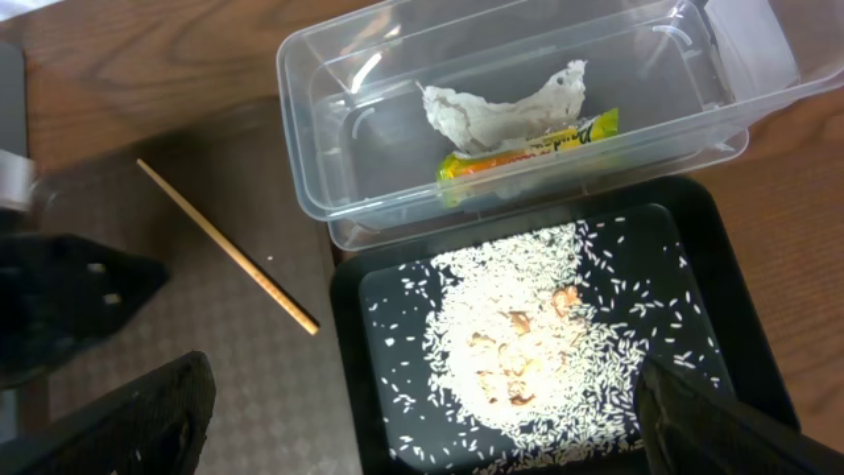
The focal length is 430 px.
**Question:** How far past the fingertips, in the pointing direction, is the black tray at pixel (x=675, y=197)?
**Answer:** 221 millimeters.

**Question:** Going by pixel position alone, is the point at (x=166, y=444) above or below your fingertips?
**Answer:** Below.

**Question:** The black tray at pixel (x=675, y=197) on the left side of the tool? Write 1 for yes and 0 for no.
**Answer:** 0

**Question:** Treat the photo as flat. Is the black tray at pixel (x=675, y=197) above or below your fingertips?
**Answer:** Above.

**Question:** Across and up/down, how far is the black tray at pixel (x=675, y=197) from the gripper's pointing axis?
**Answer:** Right 185 millimeters; down 31 millimeters.

